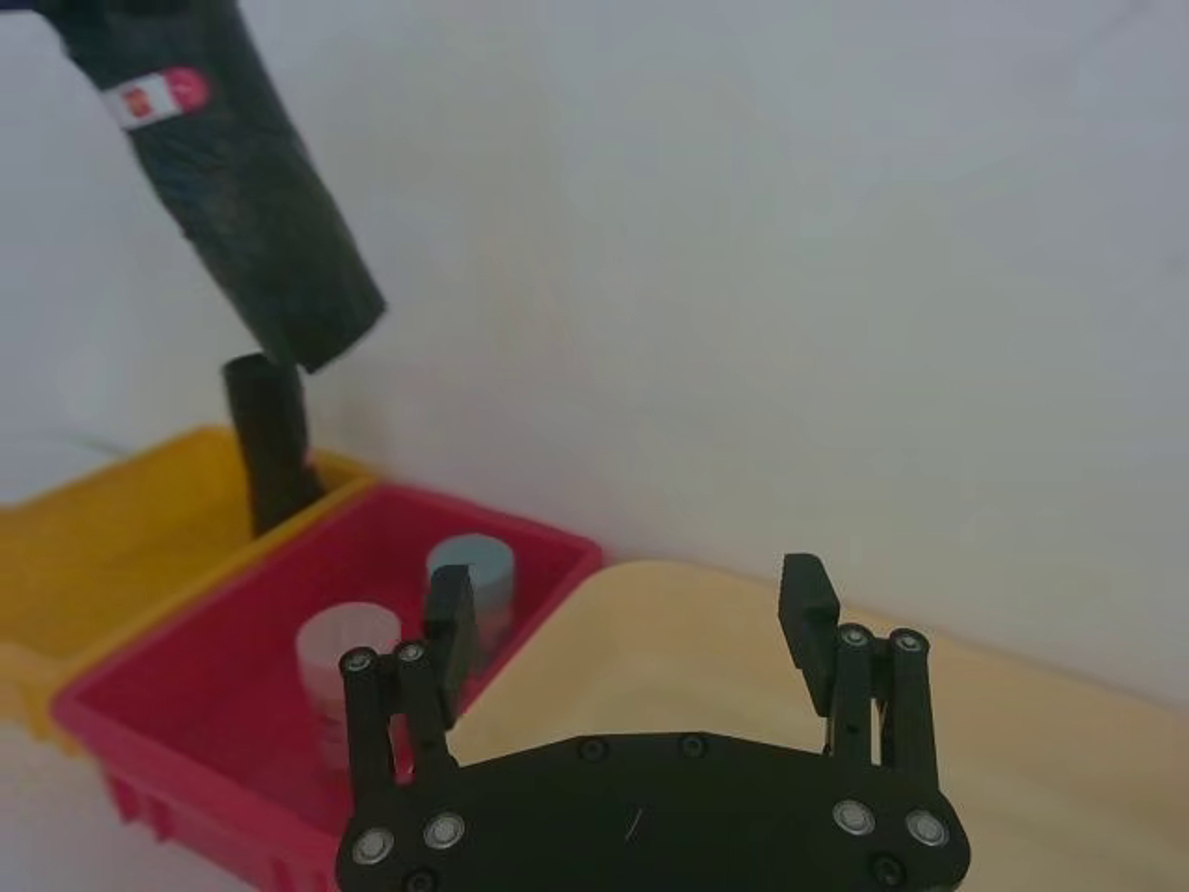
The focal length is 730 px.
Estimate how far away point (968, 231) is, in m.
0.309
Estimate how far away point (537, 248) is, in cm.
41.9
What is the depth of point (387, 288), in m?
0.493
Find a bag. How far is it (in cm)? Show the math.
Position in the image: (251, 216)
Opposite edges: (162, 200), (290, 120)
Apparent size = sqrt((290 - 162)^2 + (200 - 120)^2) = 151 px
Actual size: about 4.4 cm
Depth = focal length * actual size / apparent size = 730 * 4.4 / 151 = 21.3 cm
